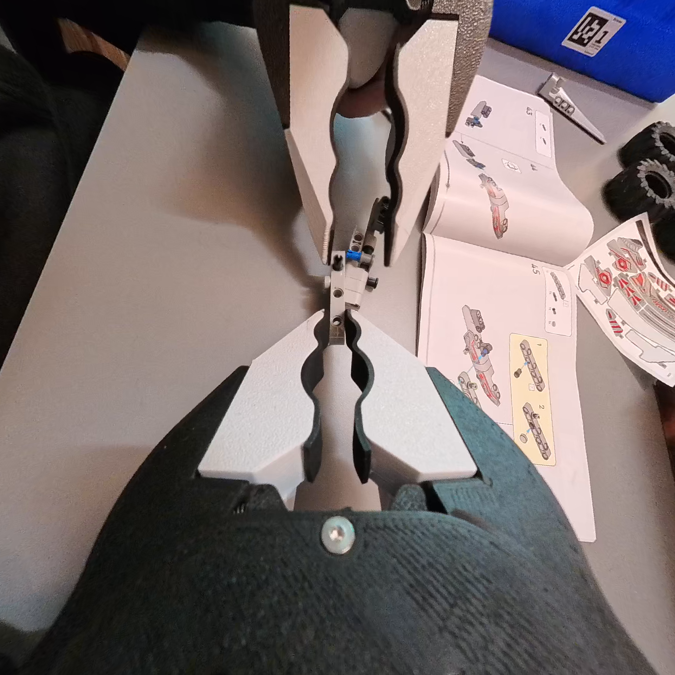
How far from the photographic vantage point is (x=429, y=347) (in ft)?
0.621

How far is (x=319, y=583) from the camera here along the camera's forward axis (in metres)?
0.044

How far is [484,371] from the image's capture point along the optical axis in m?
0.194

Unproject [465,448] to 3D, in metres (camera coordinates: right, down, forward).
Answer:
(0.031, 0.027, 0.069)

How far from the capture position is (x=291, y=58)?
11.8 cm

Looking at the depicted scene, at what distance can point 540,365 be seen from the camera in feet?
0.673

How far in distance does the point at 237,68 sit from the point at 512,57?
28.4 cm

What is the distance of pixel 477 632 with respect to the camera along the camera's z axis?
1.56 inches

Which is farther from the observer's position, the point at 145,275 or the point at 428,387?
the point at 145,275

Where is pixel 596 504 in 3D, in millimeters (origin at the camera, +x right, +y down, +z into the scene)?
(171, 111, 188)

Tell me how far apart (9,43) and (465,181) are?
360mm

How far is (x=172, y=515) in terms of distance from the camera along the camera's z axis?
56 mm

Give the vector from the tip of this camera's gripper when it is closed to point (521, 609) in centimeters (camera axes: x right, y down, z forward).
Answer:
(2.7, 5.4, -11.1)

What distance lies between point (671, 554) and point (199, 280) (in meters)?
0.356

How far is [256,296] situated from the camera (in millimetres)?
175

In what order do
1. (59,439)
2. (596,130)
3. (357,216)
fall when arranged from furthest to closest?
(596,130) > (357,216) > (59,439)

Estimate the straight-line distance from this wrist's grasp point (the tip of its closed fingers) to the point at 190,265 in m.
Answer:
0.095

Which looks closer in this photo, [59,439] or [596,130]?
[59,439]

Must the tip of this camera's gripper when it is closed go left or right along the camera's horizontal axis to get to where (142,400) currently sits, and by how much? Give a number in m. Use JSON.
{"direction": "left", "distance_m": 0.102}

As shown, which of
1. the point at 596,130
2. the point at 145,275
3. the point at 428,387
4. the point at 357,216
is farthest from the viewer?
the point at 596,130

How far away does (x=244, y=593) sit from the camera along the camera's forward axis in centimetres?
4.3

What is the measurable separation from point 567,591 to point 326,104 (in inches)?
6.71

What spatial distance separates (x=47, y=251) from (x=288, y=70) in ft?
0.550

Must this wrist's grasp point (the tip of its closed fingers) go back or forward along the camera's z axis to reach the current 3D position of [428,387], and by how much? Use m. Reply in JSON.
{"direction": "back", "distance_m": 0.066}

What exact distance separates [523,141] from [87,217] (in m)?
0.350

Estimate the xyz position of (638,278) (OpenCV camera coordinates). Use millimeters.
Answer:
(267, -52, 251)
